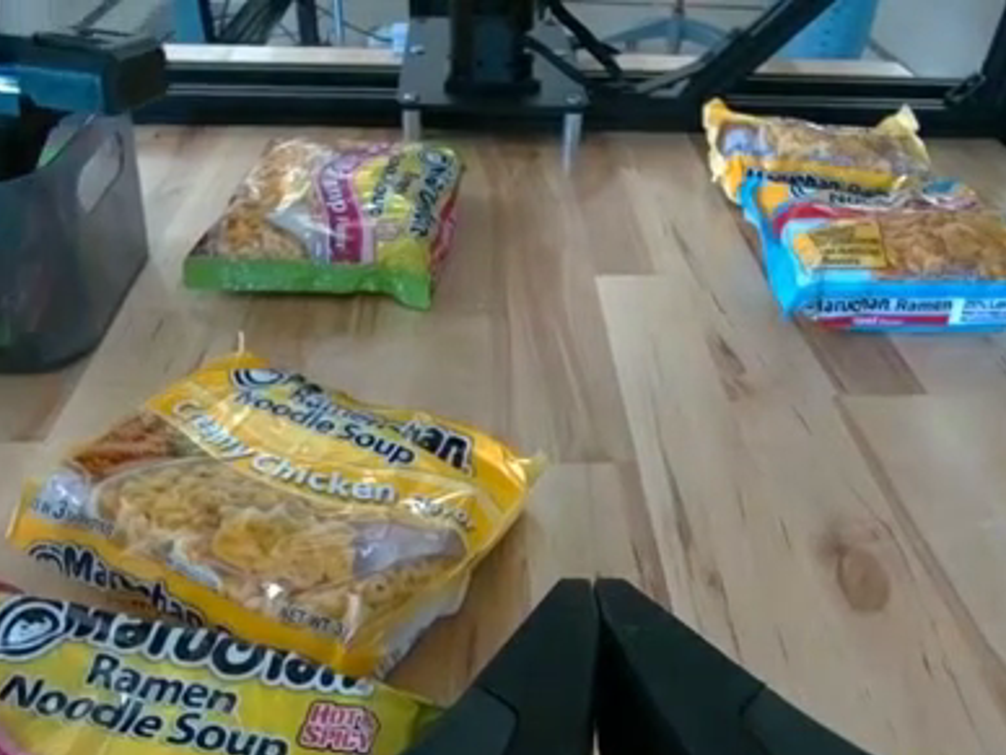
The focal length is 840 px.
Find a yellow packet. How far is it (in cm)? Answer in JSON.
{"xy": [856, 159], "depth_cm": 46.5}
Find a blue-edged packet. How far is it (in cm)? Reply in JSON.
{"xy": [900, 260], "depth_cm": 37.4}
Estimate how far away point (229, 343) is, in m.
0.37
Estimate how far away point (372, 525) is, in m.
0.25
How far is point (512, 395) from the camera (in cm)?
34.8
